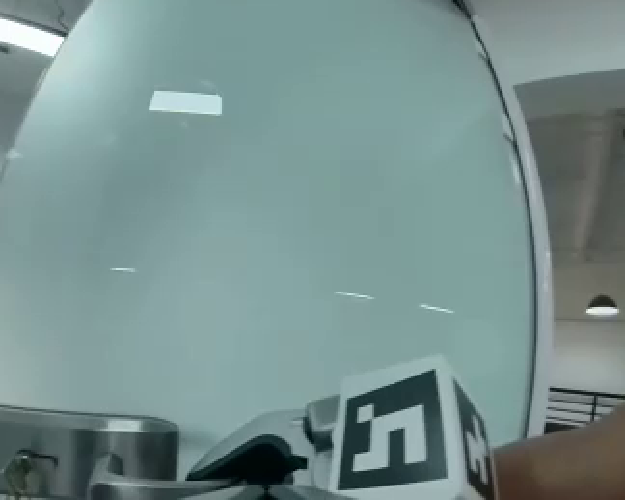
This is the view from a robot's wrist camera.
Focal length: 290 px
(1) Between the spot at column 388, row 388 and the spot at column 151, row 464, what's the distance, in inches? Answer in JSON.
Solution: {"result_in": 7.4}
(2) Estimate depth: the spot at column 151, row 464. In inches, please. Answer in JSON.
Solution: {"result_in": 6.2}
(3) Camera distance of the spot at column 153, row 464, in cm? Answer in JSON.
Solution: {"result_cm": 15.9}
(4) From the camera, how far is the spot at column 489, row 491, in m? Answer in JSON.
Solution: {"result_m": 0.088}
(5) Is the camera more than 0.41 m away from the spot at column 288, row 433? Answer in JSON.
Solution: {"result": false}
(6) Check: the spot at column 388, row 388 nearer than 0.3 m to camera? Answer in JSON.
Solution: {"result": true}
